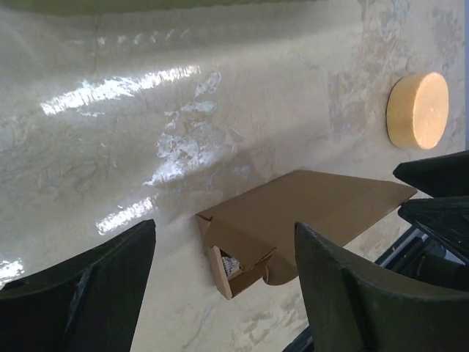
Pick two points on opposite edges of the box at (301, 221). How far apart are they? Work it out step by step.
Real size ≈ 17.4 cm
Opposite edges: (210, 261), (392, 182)
Size in the image = √((392 - 210)² + (261 - 182)²) = 198 px
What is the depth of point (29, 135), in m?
0.18
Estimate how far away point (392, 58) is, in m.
0.40
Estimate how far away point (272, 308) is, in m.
0.34
